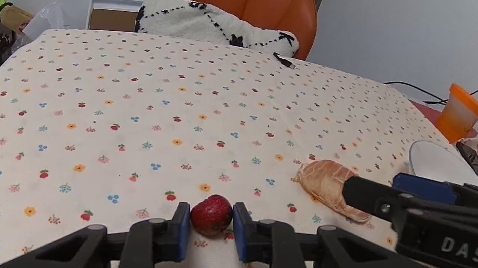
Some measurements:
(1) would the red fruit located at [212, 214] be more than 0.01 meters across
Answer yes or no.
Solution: Yes
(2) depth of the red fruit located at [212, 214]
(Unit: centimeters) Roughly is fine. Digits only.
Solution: 15
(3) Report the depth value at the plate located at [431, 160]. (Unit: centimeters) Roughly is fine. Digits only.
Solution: 27
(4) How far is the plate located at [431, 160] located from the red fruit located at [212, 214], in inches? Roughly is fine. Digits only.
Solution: 12
